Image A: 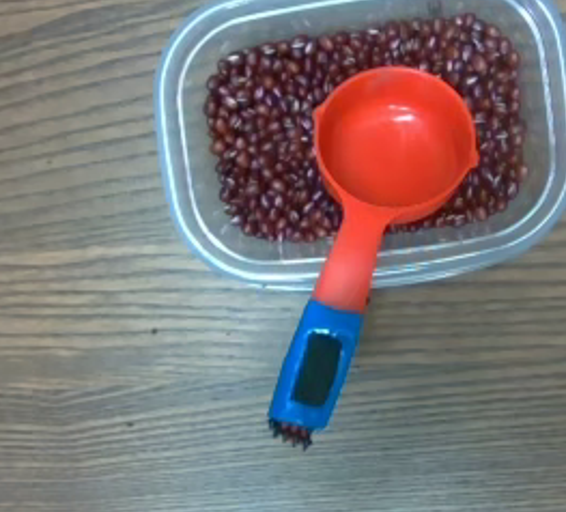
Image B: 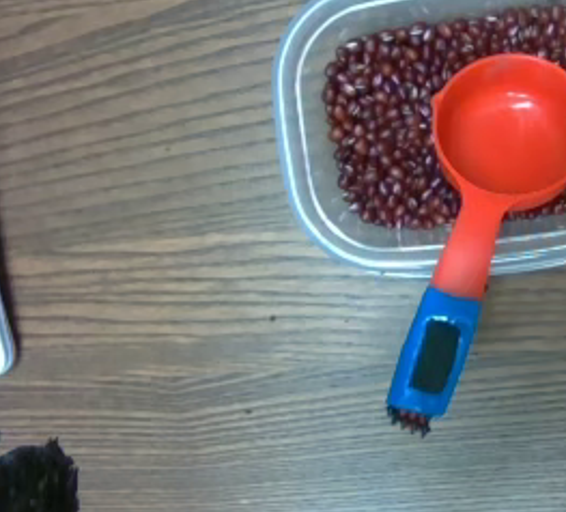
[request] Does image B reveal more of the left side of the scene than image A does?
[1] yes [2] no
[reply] [1] yes
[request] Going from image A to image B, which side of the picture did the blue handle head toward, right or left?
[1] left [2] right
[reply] [2] right
